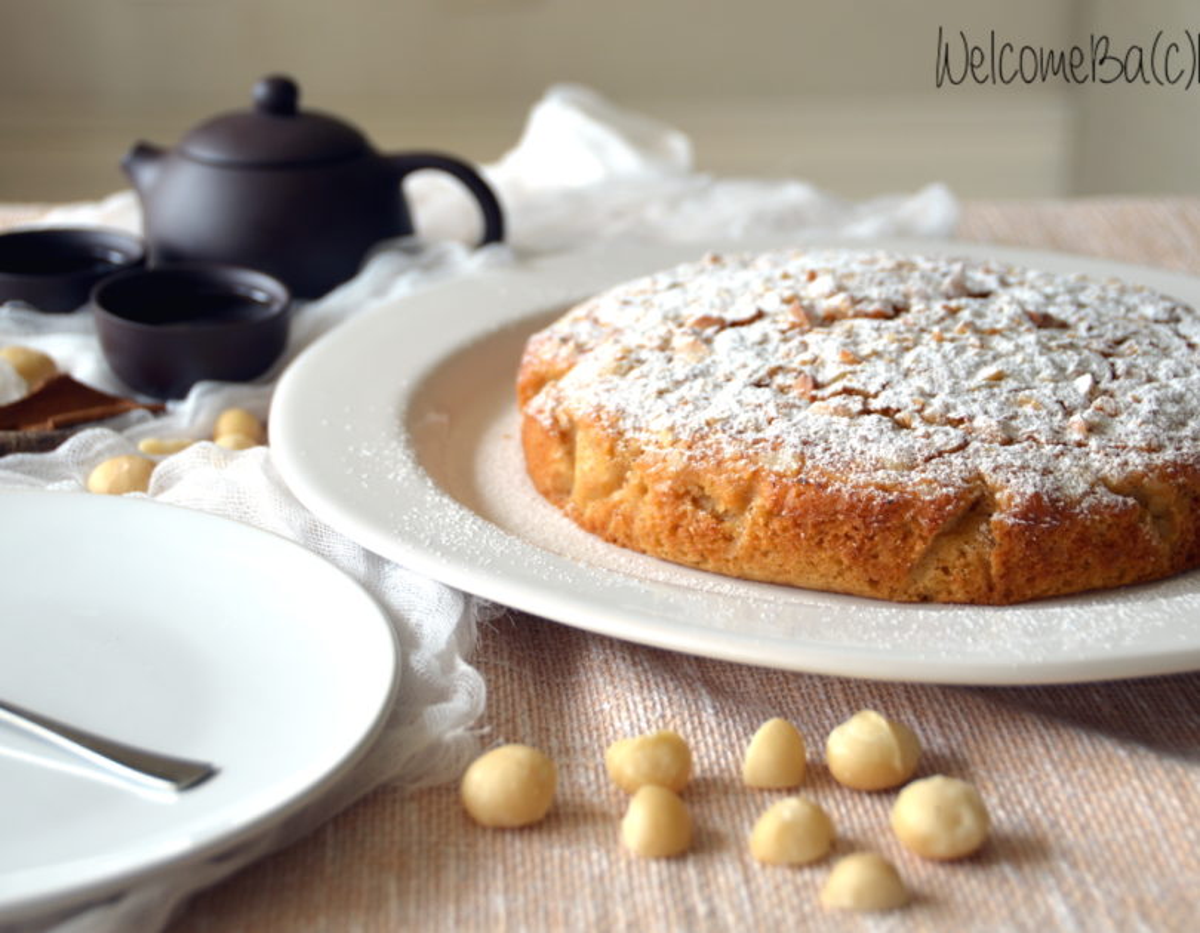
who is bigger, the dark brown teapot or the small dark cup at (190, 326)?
the dark brown teapot
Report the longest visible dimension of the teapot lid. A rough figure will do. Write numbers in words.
six centimetres
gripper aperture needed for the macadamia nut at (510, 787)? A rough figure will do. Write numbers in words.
two centimetres
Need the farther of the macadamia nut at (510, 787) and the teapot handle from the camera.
the teapot handle
